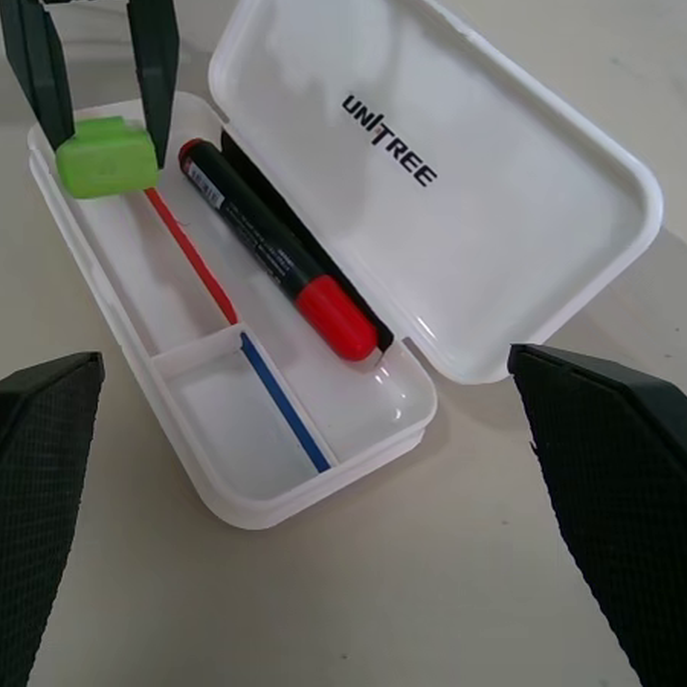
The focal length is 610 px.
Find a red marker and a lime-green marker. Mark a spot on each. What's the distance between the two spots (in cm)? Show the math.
Red marker: pixel (304, 281), depth: about 22.2 cm
Lime-green marker: pixel (110, 156), depth: about 17.5 cm
Gap across the image: about 6.8 cm
Depth gap = 22.2 - 17.5 = 4.7 cm
Total distance = sqrt(gap across the image^2 + depth gap^2) = sqrt(6.8^2 + 4.7^2) = 8.3 cm
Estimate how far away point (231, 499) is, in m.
0.172
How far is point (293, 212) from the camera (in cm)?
24.5
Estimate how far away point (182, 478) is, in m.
0.190
